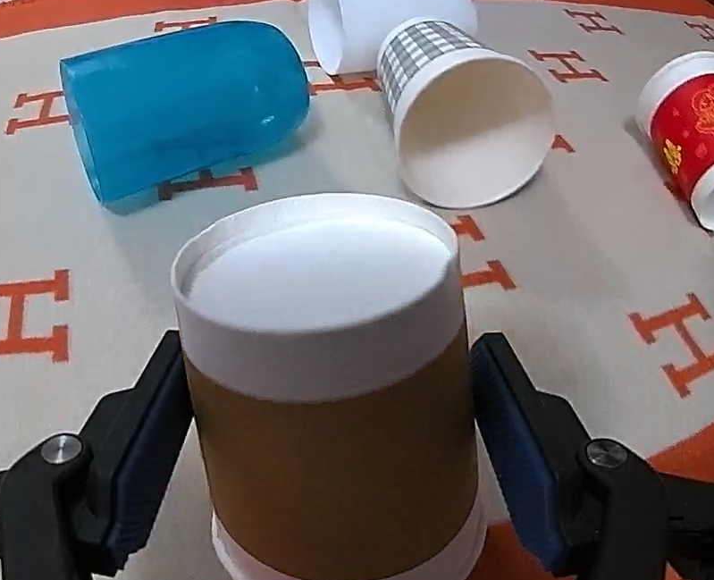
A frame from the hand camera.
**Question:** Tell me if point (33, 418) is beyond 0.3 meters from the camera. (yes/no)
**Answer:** no

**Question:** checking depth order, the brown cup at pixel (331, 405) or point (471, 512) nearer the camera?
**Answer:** the brown cup at pixel (331, 405)

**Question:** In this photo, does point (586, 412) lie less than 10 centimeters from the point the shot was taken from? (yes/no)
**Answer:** no

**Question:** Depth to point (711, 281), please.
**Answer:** about 22.9 centimeters

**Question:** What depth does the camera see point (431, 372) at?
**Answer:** about 9.4 centimeters

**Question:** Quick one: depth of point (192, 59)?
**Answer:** about 20.6 centimeters

